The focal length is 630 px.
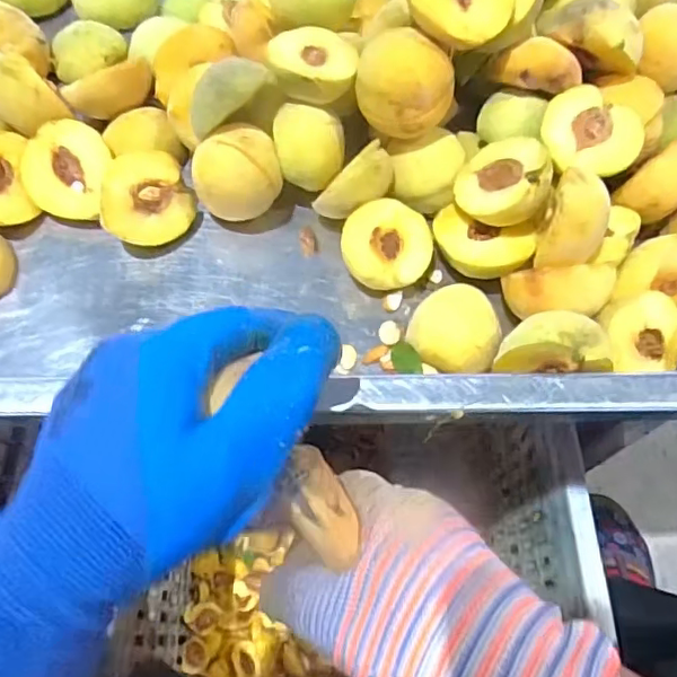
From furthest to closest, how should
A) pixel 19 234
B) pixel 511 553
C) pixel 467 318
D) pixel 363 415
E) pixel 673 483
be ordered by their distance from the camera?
1. pixel 673 483
2. pixel 511 553
3. pixel 19 234
4. pixel 467 318
5. pixel 363 415

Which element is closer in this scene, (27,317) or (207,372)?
(207,372)

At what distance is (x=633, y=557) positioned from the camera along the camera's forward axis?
26.90 inches

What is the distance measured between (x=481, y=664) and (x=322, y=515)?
71 mm

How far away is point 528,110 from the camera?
1.275ft

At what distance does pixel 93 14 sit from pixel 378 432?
498 mm

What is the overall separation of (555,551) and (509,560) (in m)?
0.097

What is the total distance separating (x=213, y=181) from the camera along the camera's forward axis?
1.252 ft

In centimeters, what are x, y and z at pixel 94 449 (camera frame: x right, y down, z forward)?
(-7.7, 3.5, 19.9)

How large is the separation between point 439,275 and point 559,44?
0.510 ft

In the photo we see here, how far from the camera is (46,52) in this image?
0.462 meters

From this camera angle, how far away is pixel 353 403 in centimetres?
31.2

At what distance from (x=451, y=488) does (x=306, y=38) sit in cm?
49.7

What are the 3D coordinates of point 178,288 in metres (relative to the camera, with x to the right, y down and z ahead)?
(-0.100, -0.032, 0.396)

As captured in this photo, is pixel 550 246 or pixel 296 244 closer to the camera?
pixel 550 246

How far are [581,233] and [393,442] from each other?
1.444ft

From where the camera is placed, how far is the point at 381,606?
213mm

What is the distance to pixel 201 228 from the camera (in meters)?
0.420

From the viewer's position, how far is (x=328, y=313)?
396mm

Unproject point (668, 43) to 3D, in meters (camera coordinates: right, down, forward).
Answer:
(0.215, -0.192, 0.410)

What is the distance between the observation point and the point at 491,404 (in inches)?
12.30

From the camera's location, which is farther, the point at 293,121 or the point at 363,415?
the point at 293,121

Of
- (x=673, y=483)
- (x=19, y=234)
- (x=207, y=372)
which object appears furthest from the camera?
(x=673, y=483)
